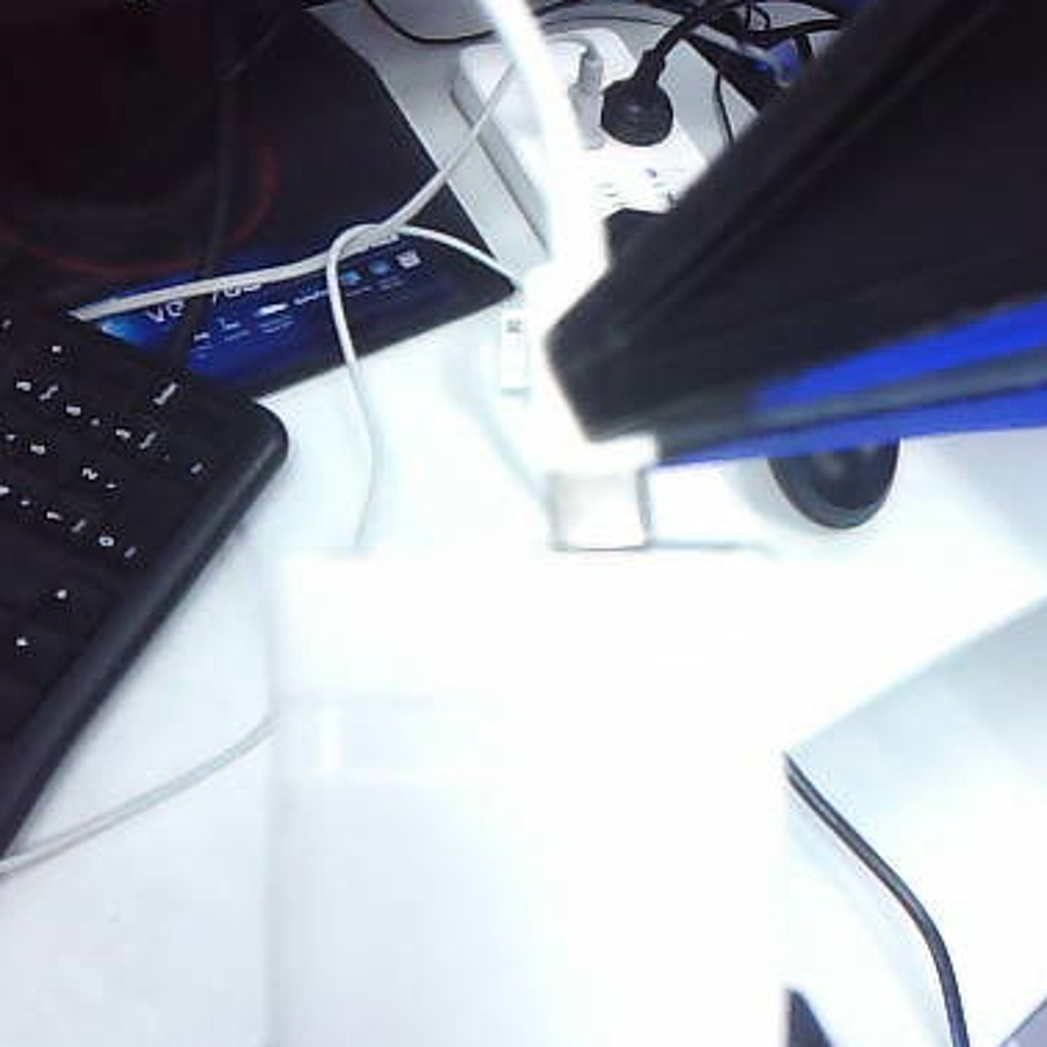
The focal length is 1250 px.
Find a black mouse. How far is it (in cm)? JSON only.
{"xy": [837, 488], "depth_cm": 53.2}
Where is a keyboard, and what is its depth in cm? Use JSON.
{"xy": [1, 488], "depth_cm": 41.1}
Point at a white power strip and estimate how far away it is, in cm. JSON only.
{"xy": [635, 175], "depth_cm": 58.4}
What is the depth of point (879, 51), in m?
0.10
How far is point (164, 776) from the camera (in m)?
0.42
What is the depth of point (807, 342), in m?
0.10
